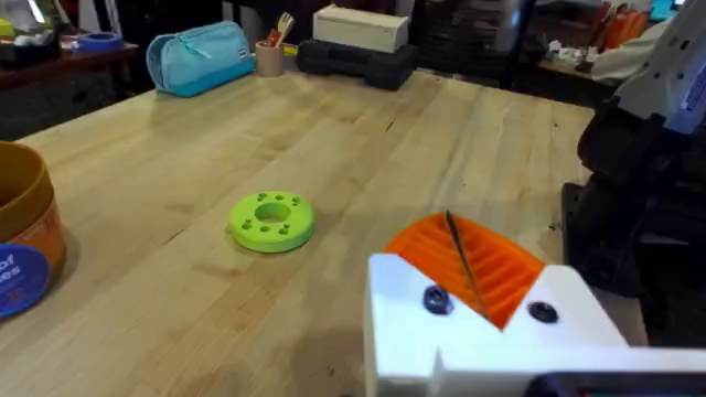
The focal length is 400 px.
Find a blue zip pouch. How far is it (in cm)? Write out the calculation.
Pixel: (201, 55)
Endpoints: (190, 30), (209, 88)
Span in pixels = sqrt((209 - 190)**2 + (88 - 30)**2) = 61 px
Real span ~ 10.7 cm
Depth = focal length * real span / span in pixels = 400 * 10.7 / 61 = 70.2 cm
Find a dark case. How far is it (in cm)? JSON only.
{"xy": [386, 68], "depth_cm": 83.6}
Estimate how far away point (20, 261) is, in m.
0.31
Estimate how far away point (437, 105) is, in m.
0.81
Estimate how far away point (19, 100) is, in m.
2.35
